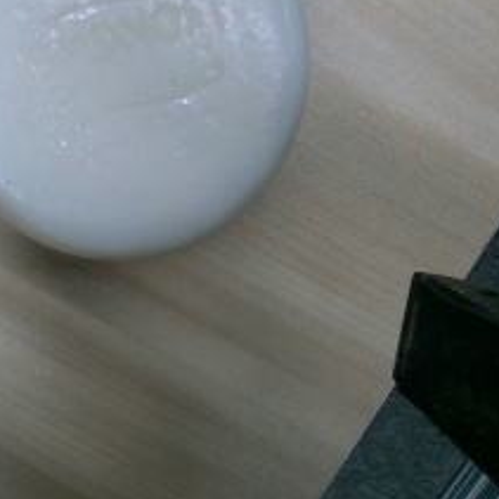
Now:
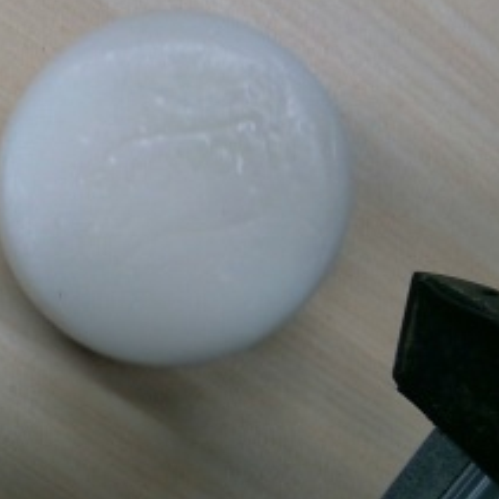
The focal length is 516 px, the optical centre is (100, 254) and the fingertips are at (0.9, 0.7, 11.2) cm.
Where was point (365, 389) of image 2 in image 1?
[338, 284]
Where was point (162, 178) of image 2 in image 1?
[105, 49]
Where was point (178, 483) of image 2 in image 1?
[176, 412]
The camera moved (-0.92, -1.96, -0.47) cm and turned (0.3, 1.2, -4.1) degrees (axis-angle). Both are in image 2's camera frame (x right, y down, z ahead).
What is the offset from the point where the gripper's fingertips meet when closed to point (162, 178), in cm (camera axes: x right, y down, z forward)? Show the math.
Same point in image 1: (105, 49)
Lens distortion: small
Corrected for the turn = (105, 49) rotated by (-0.3, -1.2, 4.1) degrees = (109, 53)
Disparity in y = 53 - 178 = -125 px
Pixels from centre = 53 - 254 = -201 px
Depth = (focal length * move down - pixels from centre * move ahead) / disparity = (516 * (-1.96) - (-201) * (-0.47)) / (-125) = (-1011.36 - 94.47) / (-125) = -1105.83 / (-125) = 8.8 cm
Right of the camera = (x - centre x) * depth / focal length = (162 - 100) * 8.8 / 516 = 1.1 cm
Down from the camera = (y - centre y) * depth / focal length = (178 - 254) * 8.8 / 516 = -1.3 cm
From the fingertips = (right, down, depth) - fingertips = (1.1, -1.3, 8.8) - (0.9, 0.7, 11.2) = (0.2, -2.0, -2.4) cm
Is that point where the fingertips would close? no
